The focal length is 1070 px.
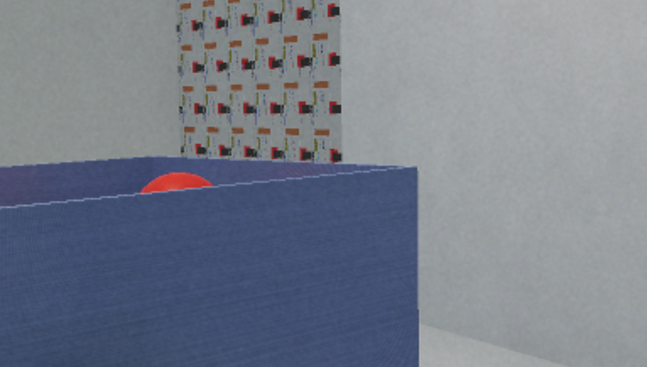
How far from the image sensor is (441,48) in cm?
120.3

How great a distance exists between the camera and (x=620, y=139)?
0.987 meters

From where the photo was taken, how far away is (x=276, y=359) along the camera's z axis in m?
0.664

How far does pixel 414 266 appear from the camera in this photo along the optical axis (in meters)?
0.763

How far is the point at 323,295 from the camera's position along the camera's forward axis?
694 millimetres

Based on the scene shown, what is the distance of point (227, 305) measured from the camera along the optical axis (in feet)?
2.074

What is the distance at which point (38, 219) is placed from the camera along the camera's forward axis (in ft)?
1.757

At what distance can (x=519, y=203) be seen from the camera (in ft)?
3.634

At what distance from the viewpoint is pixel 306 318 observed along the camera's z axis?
2.241 ft
